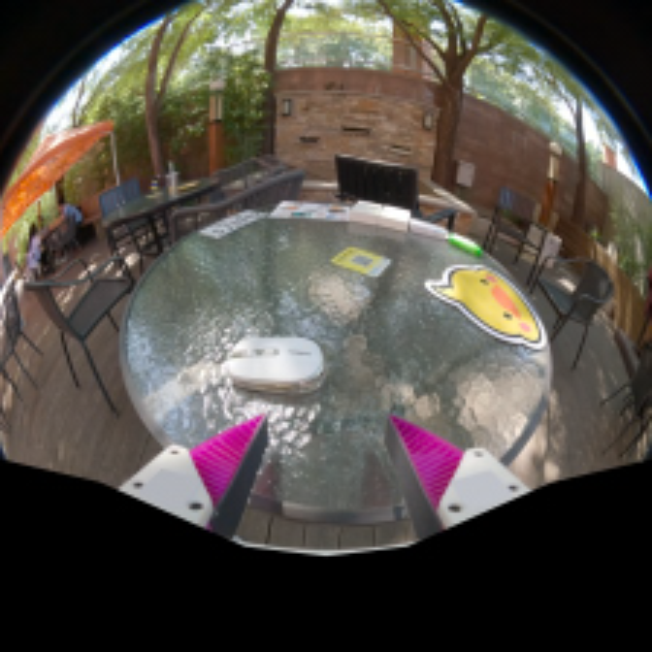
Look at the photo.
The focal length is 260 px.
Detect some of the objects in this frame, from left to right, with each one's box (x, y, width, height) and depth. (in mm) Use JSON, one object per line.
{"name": "dark outdoor table", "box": [102, 178, 119, 75], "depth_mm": 877}
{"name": "dark outdoor table", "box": [119, 212, 431, 312], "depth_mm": 290}
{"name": "black metal chair", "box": [172, 169, 134, 75], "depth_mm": 871}
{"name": "white computer mouse", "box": [221, 338, 102, 55], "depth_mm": 239}
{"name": "yellow square card", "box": [332, 247, 58, 30], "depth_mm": 440}
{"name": "black metal chair", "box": [335, 154, 122, 76], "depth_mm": 1044}
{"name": "white box", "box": [349, 201, 32, 26], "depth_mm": 591}
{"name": "white box", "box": [378, 207, 32, 26], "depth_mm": 579}
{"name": "yellow cartoon mouse pad", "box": [425, 265, 122, 84], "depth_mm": 398}
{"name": "green object", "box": [448, 236, 35, 20], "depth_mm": 535}
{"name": "black metal chair", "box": [483, 186, 67, 99], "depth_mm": 3020}

